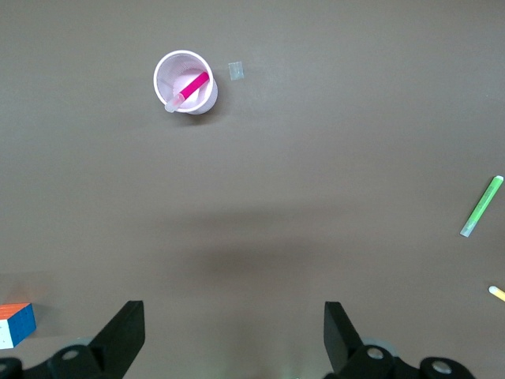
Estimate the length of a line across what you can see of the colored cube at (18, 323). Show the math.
Real size ~ 7.4 cm
Endpoints: (18, 304), (18, 343)
Size in pixels = 343 - 304 = 39 px
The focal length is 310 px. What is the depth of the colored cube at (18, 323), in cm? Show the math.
Depth = focal length * real size / size in pixels = 310 * 7.4 / 39 = 58.8 cm
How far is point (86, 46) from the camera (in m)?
0.534
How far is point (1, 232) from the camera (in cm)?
59.5
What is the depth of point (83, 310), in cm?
62.9
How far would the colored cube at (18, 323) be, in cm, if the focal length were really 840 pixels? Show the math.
Depth = focal length * real size / size in pixels = 840 * 7.4 / 39 = 159.4 cm
